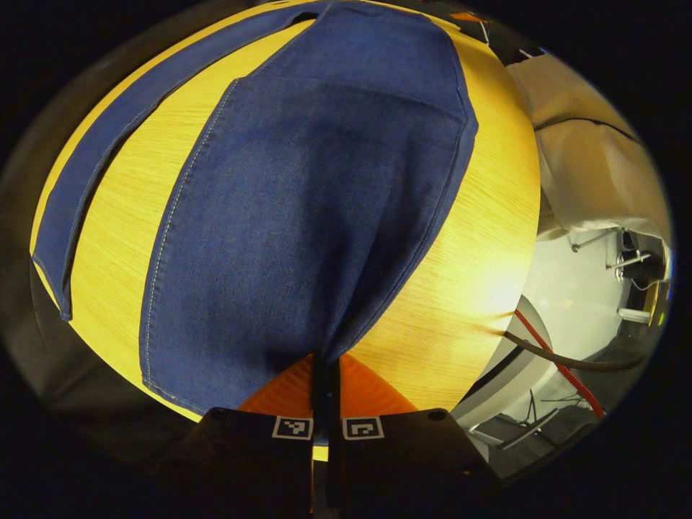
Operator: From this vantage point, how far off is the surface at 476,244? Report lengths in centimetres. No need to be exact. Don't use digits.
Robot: fourteen centimetres
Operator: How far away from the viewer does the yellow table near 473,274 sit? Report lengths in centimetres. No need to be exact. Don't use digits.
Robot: fourteen centimetres
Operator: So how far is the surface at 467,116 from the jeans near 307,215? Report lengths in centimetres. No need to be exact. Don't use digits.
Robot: fifteen centimetres
